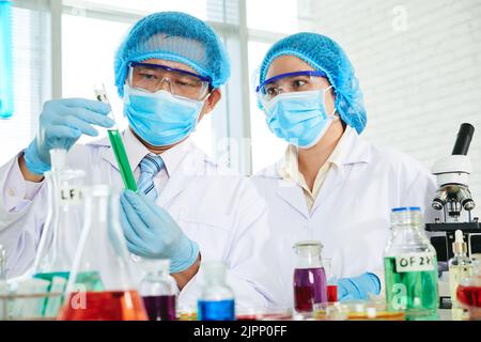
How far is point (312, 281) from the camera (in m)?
0.934
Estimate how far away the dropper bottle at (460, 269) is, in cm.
110.5
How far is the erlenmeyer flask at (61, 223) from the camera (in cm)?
80.1
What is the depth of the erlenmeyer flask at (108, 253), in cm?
63.7
